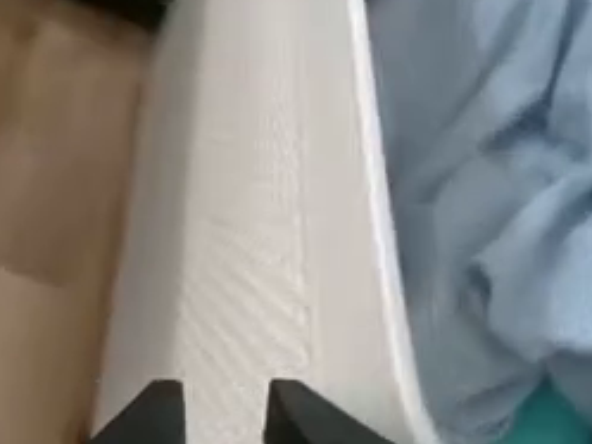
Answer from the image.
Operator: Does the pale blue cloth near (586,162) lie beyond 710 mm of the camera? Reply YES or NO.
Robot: NO.
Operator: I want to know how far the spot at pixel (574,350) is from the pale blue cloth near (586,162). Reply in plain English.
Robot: 81 mm or so.
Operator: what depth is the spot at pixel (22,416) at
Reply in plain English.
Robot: I'd say 293 mm.
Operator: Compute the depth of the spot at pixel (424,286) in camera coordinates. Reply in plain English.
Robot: The spot at pixel (424,286) sits about 279 mm away.
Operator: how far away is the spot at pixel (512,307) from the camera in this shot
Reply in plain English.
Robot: About 269 mm from the camera.
